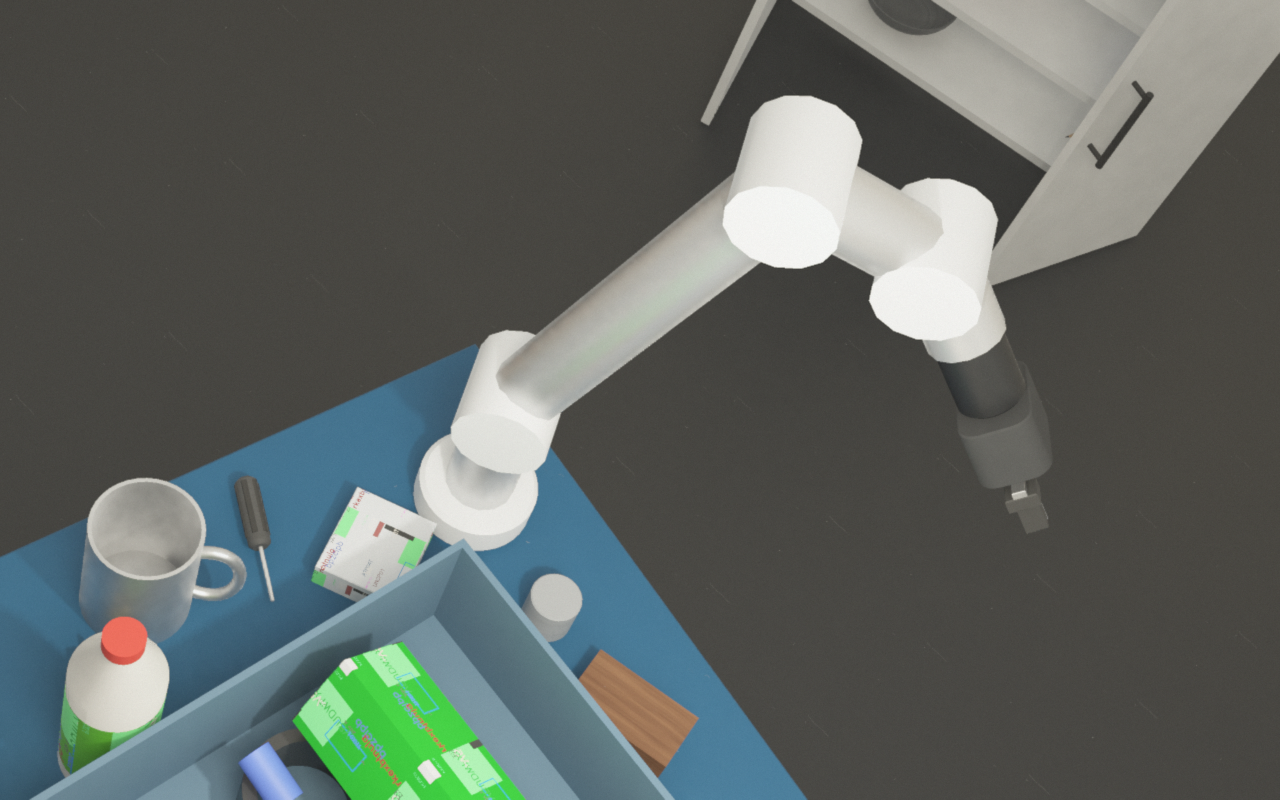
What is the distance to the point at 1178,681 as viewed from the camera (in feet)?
9.28

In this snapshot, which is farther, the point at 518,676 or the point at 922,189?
the point at 518,676

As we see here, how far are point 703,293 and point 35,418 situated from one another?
1.38m

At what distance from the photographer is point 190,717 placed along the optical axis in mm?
1489

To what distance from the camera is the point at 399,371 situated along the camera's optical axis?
275.3 centimetres

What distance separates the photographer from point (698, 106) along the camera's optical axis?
3.15m

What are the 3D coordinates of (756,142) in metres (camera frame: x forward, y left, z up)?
(1.360, -0.076, 0.168)

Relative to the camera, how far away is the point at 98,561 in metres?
1.53

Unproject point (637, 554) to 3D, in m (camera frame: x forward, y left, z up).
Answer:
(2.703, 0.003, -0.200)

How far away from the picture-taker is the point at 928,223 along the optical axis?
1419 mm

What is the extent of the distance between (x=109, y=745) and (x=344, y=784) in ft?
0.56

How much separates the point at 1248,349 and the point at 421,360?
1294 mm

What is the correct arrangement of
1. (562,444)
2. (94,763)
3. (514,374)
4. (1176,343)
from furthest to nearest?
1. (1176,343)
2. (562,444)
3. (514,374)
4. (94,763)

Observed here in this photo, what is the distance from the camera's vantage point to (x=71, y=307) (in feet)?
8.75

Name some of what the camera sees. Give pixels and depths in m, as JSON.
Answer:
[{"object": "mug", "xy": [148, 546], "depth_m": 1.657}, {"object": "screwdriver", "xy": [254, 520], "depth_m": 1.687}]

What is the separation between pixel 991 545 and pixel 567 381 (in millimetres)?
1428

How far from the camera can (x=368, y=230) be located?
2862mm

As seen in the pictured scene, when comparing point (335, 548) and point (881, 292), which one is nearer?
point (881, 292)
